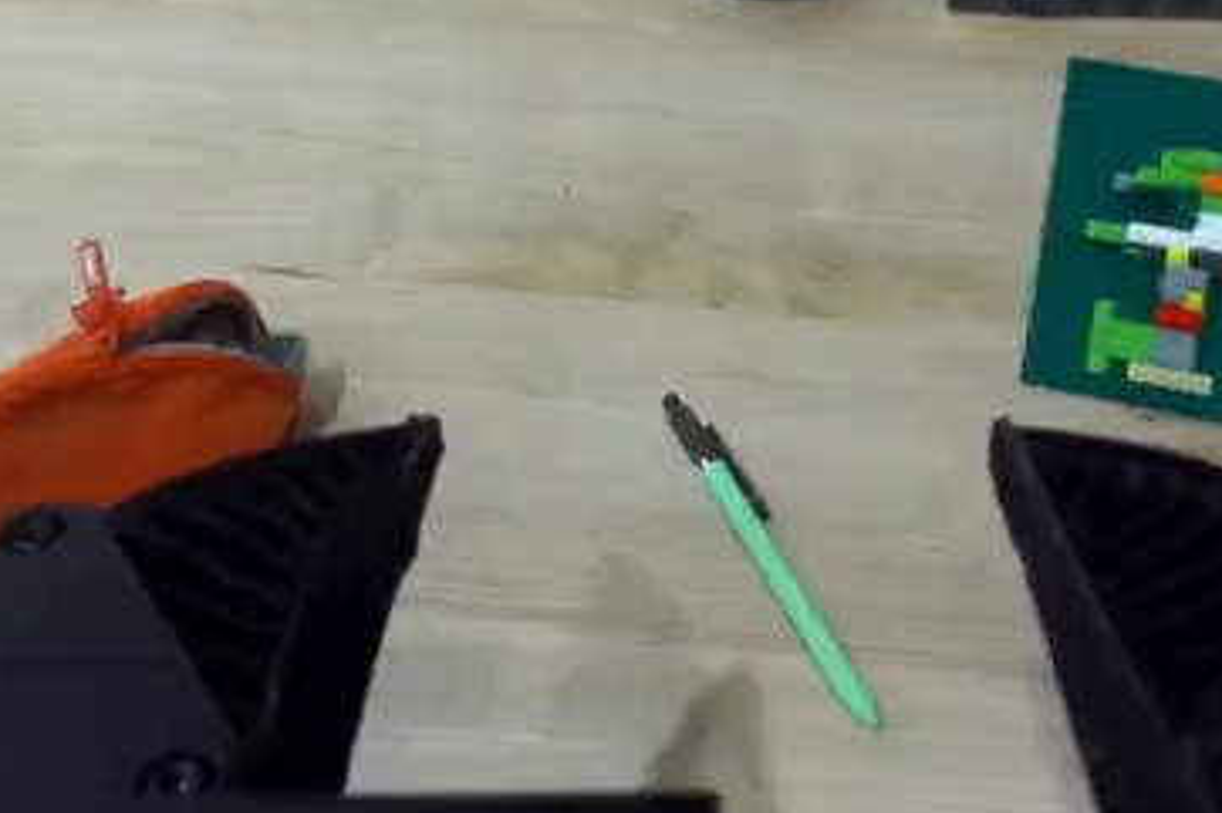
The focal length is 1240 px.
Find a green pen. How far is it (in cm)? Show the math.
Position in the image: (730, 487)
Edges: (674, 395), (876, 726)
Span in pixels = √((876 - 674)² + (726 - 395)²) = 388 px
Actual span ≈ 14.6 cm
Depth = focal length × actual span / span in pixels = 1240 × 14.6 / 388 = 46.7 cm
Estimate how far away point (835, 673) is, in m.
0.445
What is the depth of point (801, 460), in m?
0.485
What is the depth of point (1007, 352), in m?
0.500
